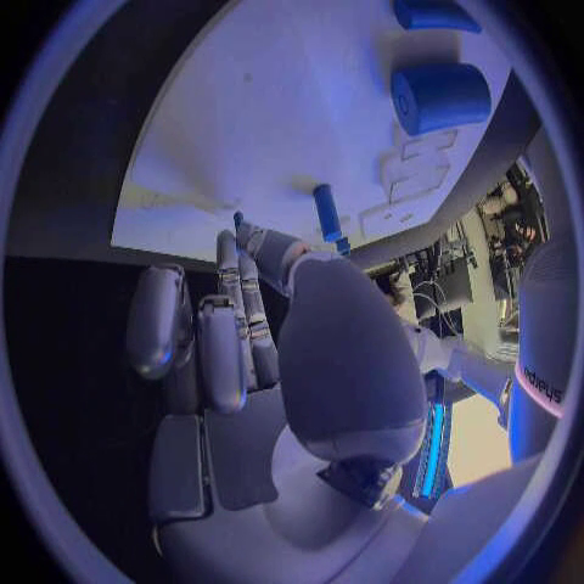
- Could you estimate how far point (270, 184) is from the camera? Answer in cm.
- 13.0 cm
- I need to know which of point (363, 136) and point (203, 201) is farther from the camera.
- point (203, 201)
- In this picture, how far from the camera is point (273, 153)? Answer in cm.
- 10.1 cm
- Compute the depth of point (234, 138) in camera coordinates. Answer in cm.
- 8.2 cm
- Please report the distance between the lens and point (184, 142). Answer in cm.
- 7.2 cm
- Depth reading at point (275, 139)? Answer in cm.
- 9.0 cm
